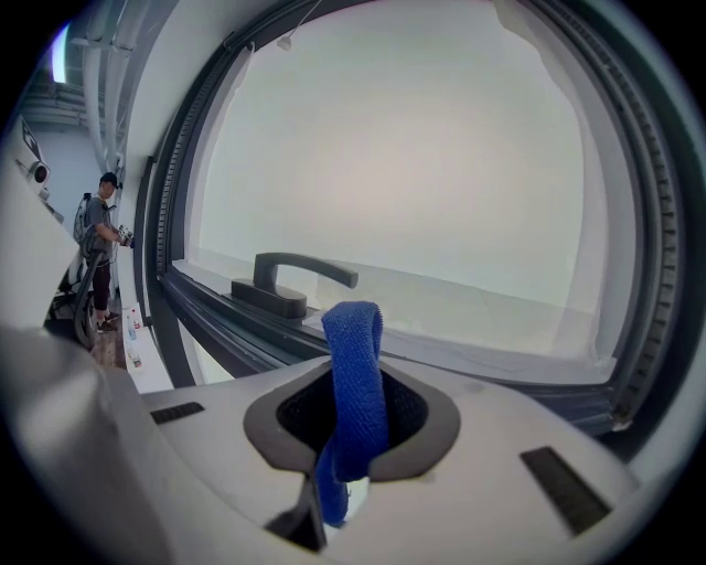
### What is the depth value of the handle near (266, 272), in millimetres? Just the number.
171

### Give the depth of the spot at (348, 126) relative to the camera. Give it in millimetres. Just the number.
151

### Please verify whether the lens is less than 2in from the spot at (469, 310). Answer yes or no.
no

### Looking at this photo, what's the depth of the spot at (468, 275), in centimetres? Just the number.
12.8

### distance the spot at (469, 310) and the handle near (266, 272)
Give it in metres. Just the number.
0.206

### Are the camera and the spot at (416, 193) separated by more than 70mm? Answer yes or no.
yes

